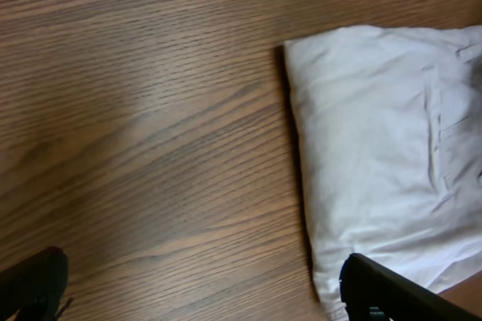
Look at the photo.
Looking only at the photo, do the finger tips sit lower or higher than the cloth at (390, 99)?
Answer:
lower
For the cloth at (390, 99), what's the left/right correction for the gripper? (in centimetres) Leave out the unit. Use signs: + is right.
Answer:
+19.6
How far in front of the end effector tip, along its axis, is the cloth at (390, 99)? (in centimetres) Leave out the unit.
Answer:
23.6
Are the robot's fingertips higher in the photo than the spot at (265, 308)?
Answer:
yes
